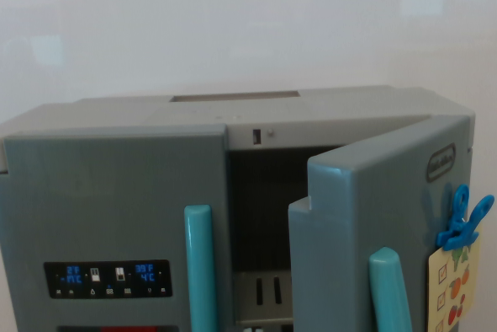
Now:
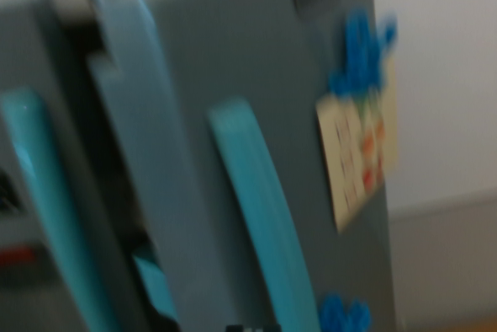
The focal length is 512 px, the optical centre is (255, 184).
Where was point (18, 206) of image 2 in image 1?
[167, 288]
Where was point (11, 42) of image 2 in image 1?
[202, 167]
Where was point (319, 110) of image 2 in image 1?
[430, 259]
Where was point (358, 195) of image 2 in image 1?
[444, 330]
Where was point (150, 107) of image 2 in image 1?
[329, 241]
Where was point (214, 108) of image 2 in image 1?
[371, 248]
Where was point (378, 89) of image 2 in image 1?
[468, 246]
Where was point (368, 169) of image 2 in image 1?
[453, 310]
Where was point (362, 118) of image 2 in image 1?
[455, 268]
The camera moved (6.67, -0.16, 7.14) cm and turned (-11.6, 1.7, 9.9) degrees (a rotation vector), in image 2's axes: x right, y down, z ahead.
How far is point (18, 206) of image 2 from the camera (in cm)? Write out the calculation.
In image 1: (167, 288)
Lens distortion: small
Corrected for the turn = (167, 288) rotated by (11.6, -1.7, -9.9) degrees = (164, 198)
Shift in x = 164 - 18 = 146 px
Pixels from centre = 164 - 255 = -91 px
Depth = (focal length * move right - pixels from centre * move ahead) / shift = (512 * 6.67 - (-91) * 7.14) / 146 = (3415.04 - (-649.74)) / 146 = 4064.78 / 146 = 27.8 cm
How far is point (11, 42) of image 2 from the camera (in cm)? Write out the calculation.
In image 1: (202, 167)
Lens distortion: small
Corrected for the turn = (202, 167) rotated by (11.6, -1.7, -9.9) degrees = (174, 72)
Shift in x = 174 - 11 = 163 px
Pixels from centre = 174 - 255 = -81 px
Depth = (focal length * move right - pixels from centre * move ahead) / shift = (512 * 6.67 - (-81) * 7.14) / 163 = (3415.04 - (-578.34)) / 163 = 3993.38 / 163 = 24.5 cm
